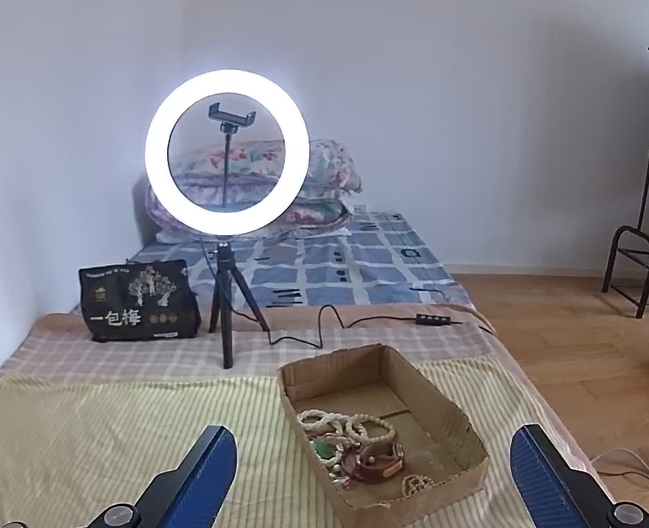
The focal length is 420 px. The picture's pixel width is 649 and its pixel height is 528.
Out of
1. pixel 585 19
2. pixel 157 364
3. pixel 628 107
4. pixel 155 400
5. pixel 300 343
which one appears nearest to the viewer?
pixel 155 400

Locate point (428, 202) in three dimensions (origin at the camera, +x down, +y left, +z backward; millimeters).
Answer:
(-296, -479, -1904)

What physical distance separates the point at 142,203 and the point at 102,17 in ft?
2.256

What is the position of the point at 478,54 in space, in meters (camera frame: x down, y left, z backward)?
(-0.998, -0.673, -1.673)

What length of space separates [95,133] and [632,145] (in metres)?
2.431

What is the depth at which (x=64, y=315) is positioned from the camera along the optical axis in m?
0.808

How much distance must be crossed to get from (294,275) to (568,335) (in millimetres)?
1067

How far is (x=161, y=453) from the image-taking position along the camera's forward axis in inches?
18.06

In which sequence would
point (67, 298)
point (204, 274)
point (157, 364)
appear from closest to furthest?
point (157, 364), point (67, 298), point (204, 274)

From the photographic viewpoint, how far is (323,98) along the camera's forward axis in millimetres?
1758

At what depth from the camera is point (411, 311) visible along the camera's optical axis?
2.757 feet

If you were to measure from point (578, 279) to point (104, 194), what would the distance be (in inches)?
86.46

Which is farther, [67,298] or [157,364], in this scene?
[67,298]

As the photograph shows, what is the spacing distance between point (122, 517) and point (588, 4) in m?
2.455

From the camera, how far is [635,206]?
6.117ft

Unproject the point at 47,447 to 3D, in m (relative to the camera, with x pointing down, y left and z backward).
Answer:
(0.234, 0.396, -0.444)

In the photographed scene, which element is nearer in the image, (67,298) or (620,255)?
(67,298)

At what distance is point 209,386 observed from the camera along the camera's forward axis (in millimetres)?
600

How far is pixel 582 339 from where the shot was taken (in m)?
1.341

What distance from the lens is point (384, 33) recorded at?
1657 millimetres

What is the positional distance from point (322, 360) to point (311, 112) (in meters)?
1.460

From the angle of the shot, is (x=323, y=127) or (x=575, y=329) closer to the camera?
(x=575, y=329)

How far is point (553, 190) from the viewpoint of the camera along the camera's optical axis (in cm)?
186.7
